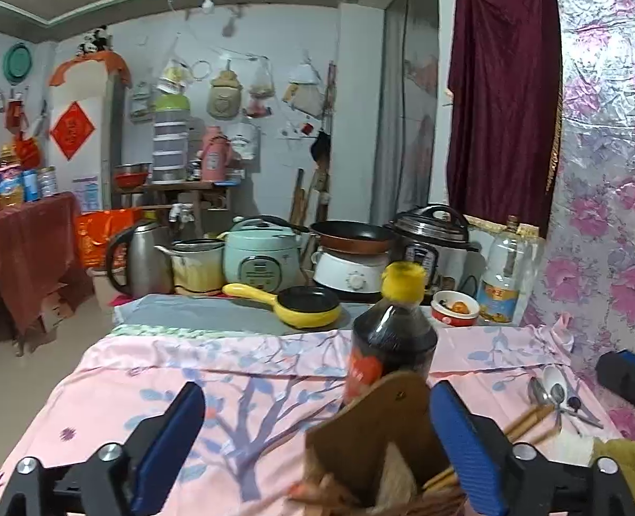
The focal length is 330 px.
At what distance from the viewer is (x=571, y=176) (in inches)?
21.26

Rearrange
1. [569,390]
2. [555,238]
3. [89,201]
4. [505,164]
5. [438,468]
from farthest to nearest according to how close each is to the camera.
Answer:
[89,201] → [505,164] → [555,238] → [569,390] → [438,468]

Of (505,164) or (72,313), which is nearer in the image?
(505,164)

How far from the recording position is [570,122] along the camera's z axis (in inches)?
20.42

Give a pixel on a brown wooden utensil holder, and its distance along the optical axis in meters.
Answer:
[370,489], 0.237 meters

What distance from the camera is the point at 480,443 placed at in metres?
0.08

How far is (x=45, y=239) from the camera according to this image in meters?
1.31

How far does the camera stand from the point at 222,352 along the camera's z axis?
1.775 feet

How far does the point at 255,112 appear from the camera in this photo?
2.19 meters

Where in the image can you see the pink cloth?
(210, 414)

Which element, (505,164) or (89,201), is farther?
(89,201)

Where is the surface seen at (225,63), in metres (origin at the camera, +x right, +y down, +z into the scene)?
(-0.671, -1.460, 2.048)

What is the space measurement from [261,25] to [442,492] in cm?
270.6

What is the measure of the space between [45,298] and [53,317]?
0.472 ft

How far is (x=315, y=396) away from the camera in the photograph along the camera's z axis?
46.2 cm

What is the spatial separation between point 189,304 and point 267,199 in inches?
67.68

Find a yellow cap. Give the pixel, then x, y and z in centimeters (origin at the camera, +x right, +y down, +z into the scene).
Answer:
(404, 283), at (6.7, 1.9, 24.5)

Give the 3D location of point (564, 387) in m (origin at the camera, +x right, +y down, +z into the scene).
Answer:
(0.479, 0.232, 0.459)

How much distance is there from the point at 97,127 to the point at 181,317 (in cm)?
191.2

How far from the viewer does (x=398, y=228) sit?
0.98m
